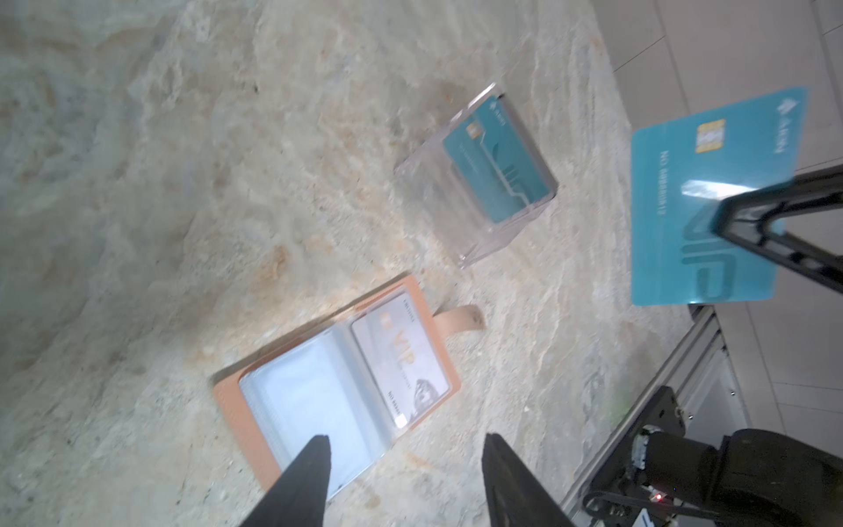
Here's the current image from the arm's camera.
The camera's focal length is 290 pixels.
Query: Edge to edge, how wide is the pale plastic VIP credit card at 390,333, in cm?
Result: It measures about 5.3 cm.
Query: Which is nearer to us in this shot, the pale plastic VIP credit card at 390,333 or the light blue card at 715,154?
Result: Looks like the light blue card.
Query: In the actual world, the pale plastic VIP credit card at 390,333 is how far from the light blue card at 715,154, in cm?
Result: 21.1 cm or so.
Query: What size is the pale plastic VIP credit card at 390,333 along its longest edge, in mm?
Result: Best guess, 87 mm.
